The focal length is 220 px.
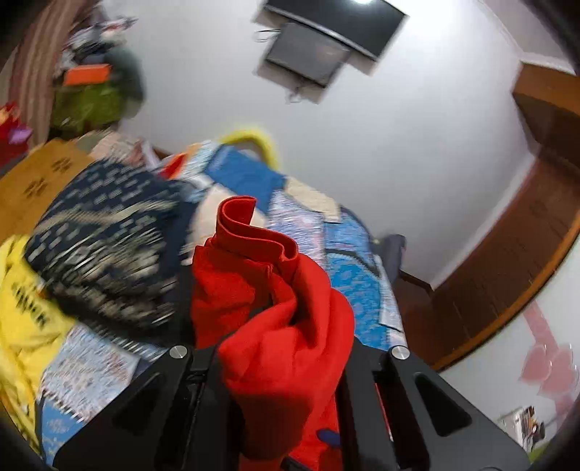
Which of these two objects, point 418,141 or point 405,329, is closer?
point 418,141

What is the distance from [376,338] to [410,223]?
4.260ft

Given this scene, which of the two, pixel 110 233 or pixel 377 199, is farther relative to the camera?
pixel 377 199

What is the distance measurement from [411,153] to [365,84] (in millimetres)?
534

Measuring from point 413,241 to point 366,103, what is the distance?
1.141 meters

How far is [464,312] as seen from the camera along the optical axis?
1387mm

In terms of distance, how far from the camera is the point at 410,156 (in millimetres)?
1233

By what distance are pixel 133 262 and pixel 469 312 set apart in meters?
2.127

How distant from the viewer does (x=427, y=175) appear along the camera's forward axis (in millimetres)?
1295

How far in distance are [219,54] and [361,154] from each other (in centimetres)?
105.1

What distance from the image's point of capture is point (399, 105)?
1049mm

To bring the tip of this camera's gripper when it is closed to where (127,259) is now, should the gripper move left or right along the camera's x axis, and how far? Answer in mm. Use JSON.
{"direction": "left", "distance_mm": 166}

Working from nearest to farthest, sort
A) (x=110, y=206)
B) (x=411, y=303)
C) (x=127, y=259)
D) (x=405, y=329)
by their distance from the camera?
(x=127, y=259)
(x=110, y=206)
(x=405, y=329)
(x=411, y=303)

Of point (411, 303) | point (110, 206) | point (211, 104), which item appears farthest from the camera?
point (411, 303)

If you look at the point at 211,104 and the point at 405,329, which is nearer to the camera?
the point at 211,104

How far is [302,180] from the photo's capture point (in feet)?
4.530

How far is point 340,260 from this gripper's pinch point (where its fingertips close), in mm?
445

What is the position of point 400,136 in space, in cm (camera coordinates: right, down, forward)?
(68.3, -60.0, 116.5)

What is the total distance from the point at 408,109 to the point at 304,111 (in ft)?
2.110

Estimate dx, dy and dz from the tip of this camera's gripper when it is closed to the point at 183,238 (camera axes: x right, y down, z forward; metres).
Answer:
(-0.164, -0.027, 0.187)

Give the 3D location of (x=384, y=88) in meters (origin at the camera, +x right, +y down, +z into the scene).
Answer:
(0.547, -0.841, 1.001)

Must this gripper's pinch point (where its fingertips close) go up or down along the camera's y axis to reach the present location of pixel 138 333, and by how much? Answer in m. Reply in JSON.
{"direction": "down", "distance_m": 0.102}

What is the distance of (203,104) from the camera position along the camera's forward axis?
3.571 ft

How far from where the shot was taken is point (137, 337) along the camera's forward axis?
23.7 centimetres

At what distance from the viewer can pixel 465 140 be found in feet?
3.630

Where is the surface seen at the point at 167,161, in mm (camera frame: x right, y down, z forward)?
(-330, -194, 512)

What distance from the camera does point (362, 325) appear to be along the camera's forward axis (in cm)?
50.6
